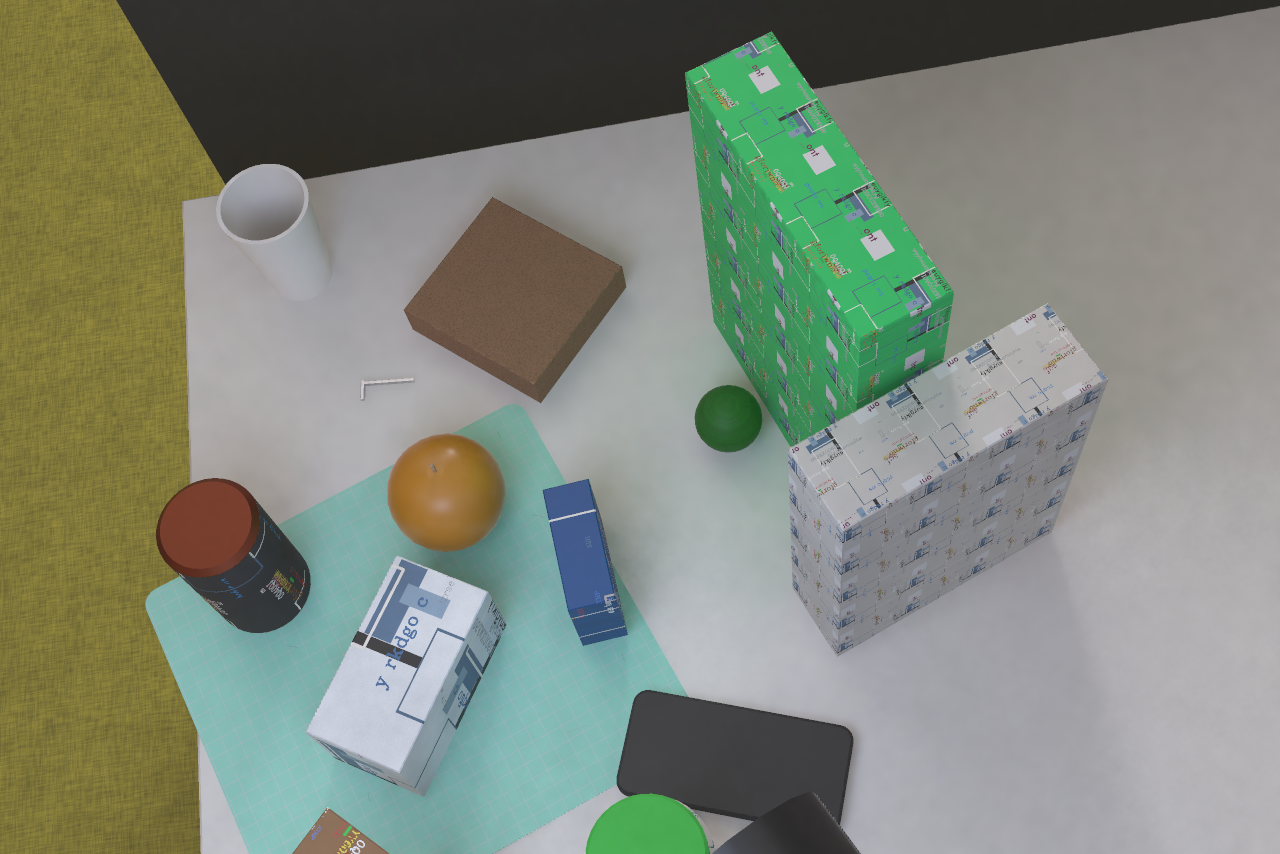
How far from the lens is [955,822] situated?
39.87 inches

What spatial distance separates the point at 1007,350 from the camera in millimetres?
889

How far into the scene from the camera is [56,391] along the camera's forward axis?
1.939 m

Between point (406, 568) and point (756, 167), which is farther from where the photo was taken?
point (406, 568)

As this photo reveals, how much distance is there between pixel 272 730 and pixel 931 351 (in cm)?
50.6

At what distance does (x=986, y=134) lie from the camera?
3.999 ft

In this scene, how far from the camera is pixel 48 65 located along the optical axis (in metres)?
2.148

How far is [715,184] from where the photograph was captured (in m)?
0.967

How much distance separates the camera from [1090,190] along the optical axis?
119.0 cm

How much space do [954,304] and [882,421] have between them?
0.311 m

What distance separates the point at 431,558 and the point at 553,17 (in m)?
0.465

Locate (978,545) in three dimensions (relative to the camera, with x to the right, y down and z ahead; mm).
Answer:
(211, 74, 1017)

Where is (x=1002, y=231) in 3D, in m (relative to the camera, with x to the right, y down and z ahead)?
(0.263, -0.142, 1.183)

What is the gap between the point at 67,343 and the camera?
196.6 cm

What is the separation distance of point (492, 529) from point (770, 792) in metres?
0.254

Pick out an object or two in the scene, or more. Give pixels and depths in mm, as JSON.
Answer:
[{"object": "hex key", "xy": [381, 383], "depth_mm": 1177}, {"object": "box", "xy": [516, 299], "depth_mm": 1162}]

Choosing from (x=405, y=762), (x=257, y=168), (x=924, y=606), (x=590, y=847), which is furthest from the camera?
(x=257, y=168)
